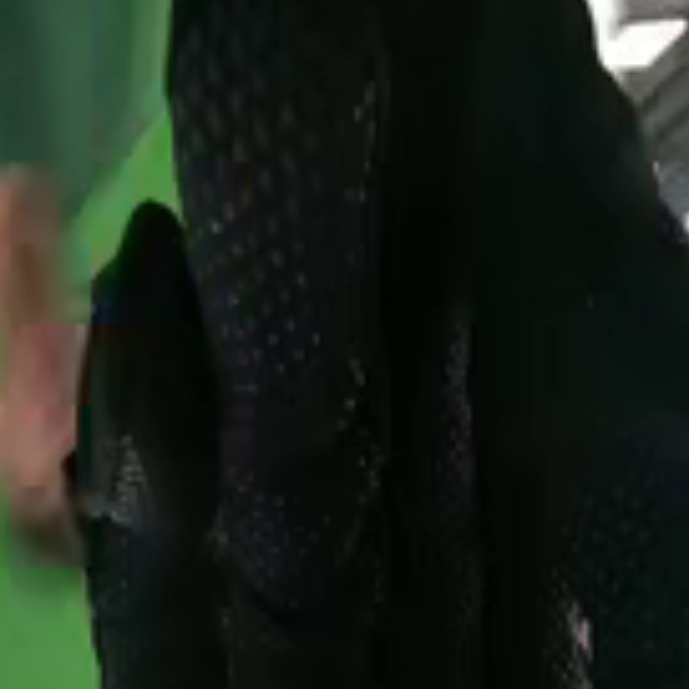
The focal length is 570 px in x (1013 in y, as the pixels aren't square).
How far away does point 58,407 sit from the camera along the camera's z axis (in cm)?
69.7

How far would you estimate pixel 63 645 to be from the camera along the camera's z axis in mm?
1350

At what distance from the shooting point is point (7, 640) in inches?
50.07

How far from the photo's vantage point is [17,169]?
695 millimetres

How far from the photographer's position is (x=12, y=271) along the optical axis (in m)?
0.69

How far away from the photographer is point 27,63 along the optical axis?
67.4 centimetres

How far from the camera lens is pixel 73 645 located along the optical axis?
136.5 cm

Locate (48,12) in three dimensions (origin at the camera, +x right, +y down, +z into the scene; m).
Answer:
(-0.348, -0.219, 0.679)

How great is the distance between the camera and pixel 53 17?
26.96 inches

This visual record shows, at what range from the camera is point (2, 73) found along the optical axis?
0.66 meters
